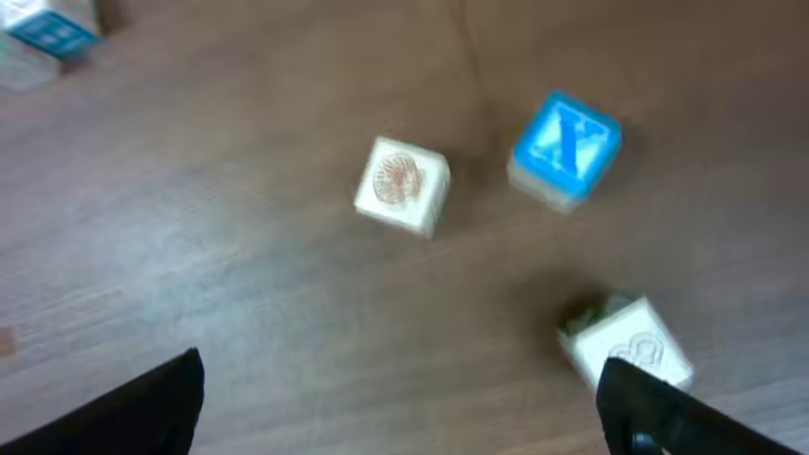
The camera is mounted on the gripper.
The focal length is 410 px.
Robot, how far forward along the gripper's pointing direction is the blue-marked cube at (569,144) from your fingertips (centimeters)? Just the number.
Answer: 7.8
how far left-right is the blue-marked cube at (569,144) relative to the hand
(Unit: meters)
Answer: 0.062 right
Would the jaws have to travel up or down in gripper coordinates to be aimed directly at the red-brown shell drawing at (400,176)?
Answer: up
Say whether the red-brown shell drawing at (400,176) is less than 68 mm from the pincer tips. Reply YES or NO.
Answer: NO
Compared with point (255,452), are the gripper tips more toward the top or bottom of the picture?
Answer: top
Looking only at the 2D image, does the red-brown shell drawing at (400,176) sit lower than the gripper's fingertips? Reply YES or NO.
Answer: NO
